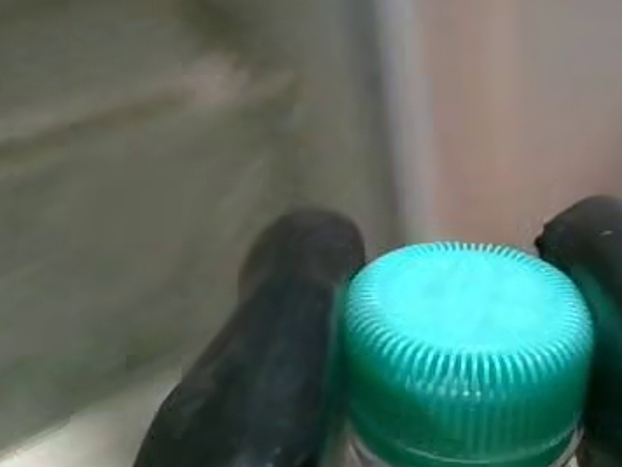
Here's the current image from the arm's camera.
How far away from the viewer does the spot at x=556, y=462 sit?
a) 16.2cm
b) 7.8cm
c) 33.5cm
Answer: b) 7.8cm
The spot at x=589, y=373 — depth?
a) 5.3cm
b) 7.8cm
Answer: b) 7.8cm
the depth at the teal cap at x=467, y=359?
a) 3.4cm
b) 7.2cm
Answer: b) 7.2cm
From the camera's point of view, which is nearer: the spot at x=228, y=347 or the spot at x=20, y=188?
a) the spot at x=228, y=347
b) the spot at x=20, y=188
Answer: a) the spot at x=228, y=347
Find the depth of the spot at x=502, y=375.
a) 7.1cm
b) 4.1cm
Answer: a) 7.1cm
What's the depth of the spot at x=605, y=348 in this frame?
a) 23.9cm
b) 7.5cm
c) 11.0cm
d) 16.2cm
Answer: b) 7.5cm
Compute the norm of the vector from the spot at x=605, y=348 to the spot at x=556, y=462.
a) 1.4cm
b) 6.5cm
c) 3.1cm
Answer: a) 1.4cm
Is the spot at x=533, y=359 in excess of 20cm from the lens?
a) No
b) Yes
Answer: a) No
